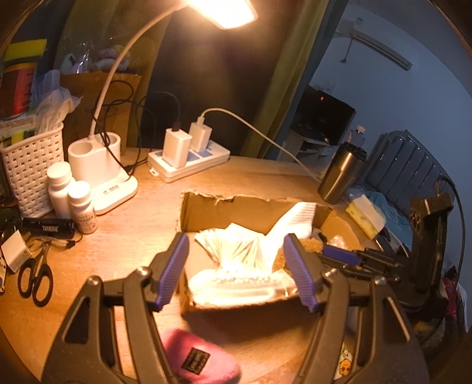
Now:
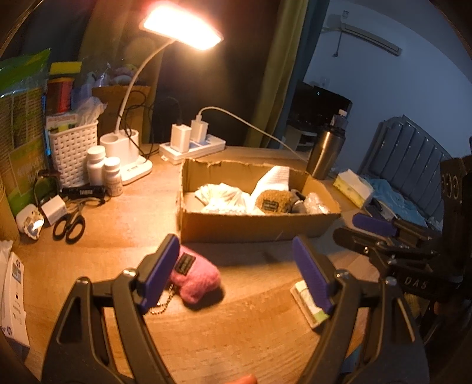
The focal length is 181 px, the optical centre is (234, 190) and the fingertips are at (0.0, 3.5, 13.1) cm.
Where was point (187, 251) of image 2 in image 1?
[197, 343]
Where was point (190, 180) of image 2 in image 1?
[189, 218]
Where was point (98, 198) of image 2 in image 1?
[66, 237]
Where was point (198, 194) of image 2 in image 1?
[200, 238]
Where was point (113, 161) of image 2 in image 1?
[81, 190]
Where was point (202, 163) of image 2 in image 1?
[208, 198]
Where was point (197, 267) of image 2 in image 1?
[212, 366]
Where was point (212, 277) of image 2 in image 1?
[231, 373]
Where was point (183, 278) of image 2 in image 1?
[195, 376]
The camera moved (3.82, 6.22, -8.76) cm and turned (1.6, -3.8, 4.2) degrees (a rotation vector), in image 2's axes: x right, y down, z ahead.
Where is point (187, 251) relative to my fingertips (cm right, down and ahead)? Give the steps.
In image 1: (197, 343)
Lens distortion: too large to triangulate
Estimated depth ~ 19.2 cm
Right of the camera ~ -5.2 cm
Down from the camera ~ 6.8 cm
From the fingertips = (right, down, depth) - fingertips = (-5.2, 6.8, 19.2) - (0.0, 3.5, 13.1) = (-5.2, 3.3, 6.1) cm
Is that point where the fingertips would close? no
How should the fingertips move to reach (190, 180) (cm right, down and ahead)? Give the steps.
In image 1: (189, 218)
Lens distortion: small
Corrected for the turn = (189, 218) rotated by (-1.6, 3.8, -4.2) degrees = (204, 226)
Disparity in y = 226 - 180 = 46 px
Pixels from centre = 226 - 190 = 36 px
Depth = (focal length * move down - pixels from centre * move ahead) / disparity = (181 * 6.22 - 36 * (-8.76)) / 46 = (1125.82 - (-315.36)) / 46 = 1441.18 / 46 = 31.3 cm
Right of the camera ~ -7.7 cm
Down from the camera ~ -1.9 cm
From the fingertips = (right, down, depth) - fingertips = (-7.7, -1.9, 31.3) - (0.0, 3.5, 13.1) = (-7.7, -5.4, 18.2) cm
Is that point where the fingertips would close? no
